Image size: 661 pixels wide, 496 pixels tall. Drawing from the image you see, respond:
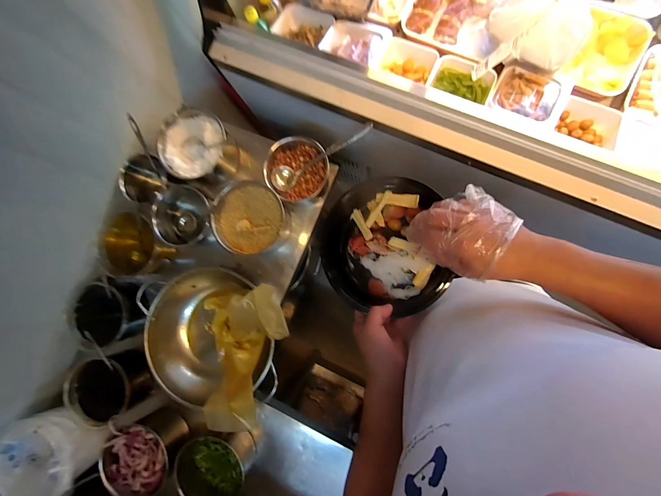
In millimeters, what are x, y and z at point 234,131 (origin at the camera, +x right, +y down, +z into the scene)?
(-276, -336, 847)

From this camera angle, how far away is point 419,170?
0.71 meters

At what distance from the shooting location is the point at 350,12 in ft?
2.68

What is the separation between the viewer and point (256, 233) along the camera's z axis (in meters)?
0.75

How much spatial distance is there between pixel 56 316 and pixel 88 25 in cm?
74.6

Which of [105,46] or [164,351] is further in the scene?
[164,351]

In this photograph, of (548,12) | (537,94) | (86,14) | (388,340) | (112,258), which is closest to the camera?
(388,340)

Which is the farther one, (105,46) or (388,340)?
(105,46)

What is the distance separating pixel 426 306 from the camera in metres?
0.49

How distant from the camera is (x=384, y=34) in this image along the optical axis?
799mm

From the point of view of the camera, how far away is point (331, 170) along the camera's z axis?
800 millimetres

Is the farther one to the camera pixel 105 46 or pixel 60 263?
pixel 60 263

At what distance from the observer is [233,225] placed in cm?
75.5

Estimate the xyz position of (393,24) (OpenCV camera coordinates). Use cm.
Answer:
(18.4, -65.2, 85.9)

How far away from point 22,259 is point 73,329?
0.694 ft

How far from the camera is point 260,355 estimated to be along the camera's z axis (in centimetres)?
74.0

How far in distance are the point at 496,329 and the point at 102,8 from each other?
943mm

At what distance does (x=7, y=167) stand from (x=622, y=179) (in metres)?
1.27

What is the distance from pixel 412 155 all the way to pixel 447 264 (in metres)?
0.38

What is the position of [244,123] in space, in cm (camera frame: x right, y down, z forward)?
(-30.7, -44.6, 105.5)

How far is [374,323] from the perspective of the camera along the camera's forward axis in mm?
472

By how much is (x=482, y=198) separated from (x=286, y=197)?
0.46 metres

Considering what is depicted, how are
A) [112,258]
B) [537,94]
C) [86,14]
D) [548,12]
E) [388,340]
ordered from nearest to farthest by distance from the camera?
[388,340] < [86,14] < [548,12] < [537,94] < [112,258]
